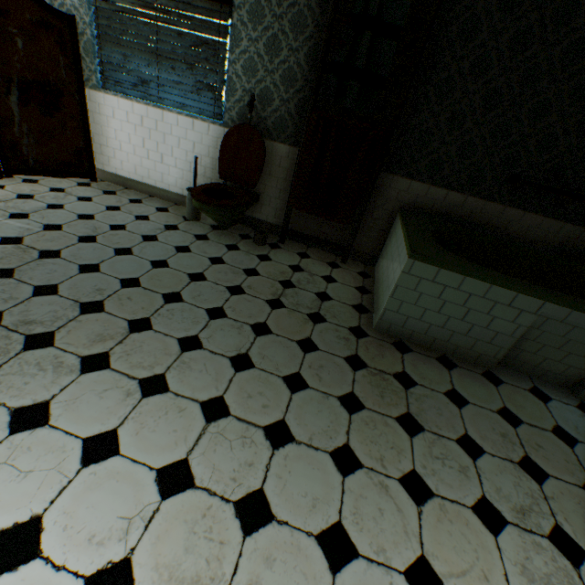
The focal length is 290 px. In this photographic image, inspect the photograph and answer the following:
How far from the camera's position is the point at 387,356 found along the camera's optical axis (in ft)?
8.32

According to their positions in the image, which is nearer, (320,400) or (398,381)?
(320,400)

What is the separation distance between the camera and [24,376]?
1.67m

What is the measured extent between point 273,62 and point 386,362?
3346 mm

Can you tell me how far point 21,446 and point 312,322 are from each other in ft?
6.62

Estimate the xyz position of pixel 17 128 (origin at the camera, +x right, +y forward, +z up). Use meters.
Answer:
(-3.37, 3.59, 2.02)

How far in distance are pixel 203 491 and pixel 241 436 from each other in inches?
12.8

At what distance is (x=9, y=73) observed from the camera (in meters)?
3.32

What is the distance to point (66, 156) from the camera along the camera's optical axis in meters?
4.00

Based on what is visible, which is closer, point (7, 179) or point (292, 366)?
point (292, 366)

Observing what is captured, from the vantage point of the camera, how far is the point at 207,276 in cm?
293

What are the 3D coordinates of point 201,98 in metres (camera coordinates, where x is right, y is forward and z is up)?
(-1.12, 3.60, 2.39)

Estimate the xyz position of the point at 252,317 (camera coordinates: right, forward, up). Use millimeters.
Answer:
(-348, 2559, -220)

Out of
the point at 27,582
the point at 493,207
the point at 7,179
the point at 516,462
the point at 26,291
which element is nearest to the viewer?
the point at 27,582

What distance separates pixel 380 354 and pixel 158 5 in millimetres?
4386

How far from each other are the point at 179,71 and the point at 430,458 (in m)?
4.61

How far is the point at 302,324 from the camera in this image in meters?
2.64

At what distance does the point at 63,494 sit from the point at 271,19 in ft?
13.7

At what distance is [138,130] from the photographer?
3.95 metres

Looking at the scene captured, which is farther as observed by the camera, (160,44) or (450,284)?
(160,44)

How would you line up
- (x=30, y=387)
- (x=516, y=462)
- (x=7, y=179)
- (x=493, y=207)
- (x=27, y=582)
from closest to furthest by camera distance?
(x=27, y=582)
(x=30, y=387)
(x=516, y=462)
(x=493, y=207)
(x=7, y=179)

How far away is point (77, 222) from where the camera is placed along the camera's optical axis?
3.24 metres

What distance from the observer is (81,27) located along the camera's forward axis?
11.5 ft
